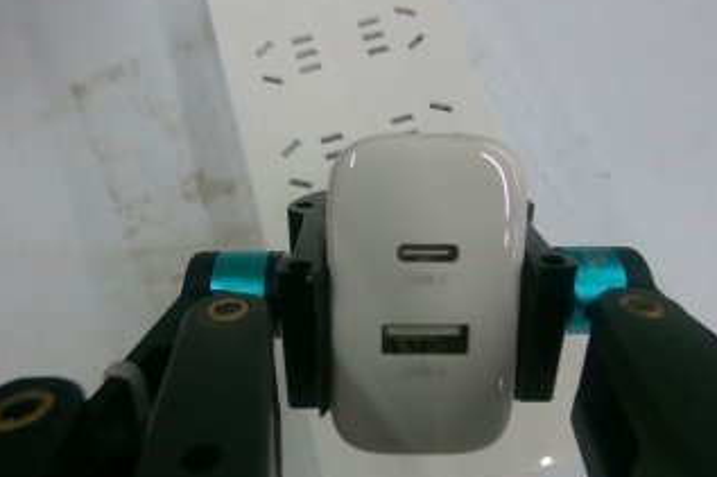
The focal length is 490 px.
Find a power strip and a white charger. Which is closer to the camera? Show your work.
Power strip: at (347, 68), depth ≈ 17.4 cm
White charger: at (428, 191), depth ≈ 8.9 cm
Compare the depths: 8.9 < 17.4
Closer to the camera: white charger
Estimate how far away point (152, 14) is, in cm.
21.9
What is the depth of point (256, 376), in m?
0.063
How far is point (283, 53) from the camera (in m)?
0.177
